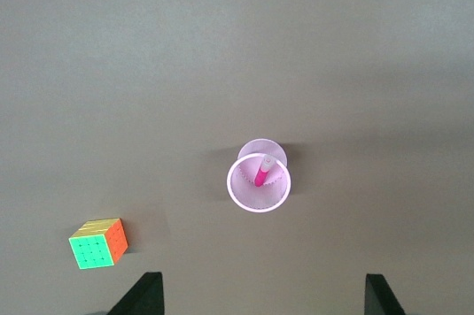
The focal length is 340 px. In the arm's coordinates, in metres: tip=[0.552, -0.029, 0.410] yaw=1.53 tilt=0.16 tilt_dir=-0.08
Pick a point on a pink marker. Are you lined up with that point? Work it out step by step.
Pink marker: pixel (268, 161)
Spot straight below the gripper: (281, 141)
Error right in the picture ≈ -0.016 m
Error up in the picture ≈ -0.008 m
Picture right, in the arm's axes = (cos(yaw), sin(yaw)) = (cos(1.53), sin(1.53)) = (0.041, 0.999)
Picture up, in the arm's axes = (-sin(yaw), cos(yaw)) = (-0.999, 0.041)
Move = error right × picture right + error up × picture up = -0.016 × (0.041, 0.999) + (-0.008) × (-0.999, 0.041) = (0.007, -0.016) m
New position = tip + move = (0.552, -0.029) + (0.007, -0.016) = (0.559, -0.045) m
Distance to move = √(0.007² + (-0.016)²) = 0.017 m
Lined up (within 0.02 m)? 0.017 < 0.02, so yes
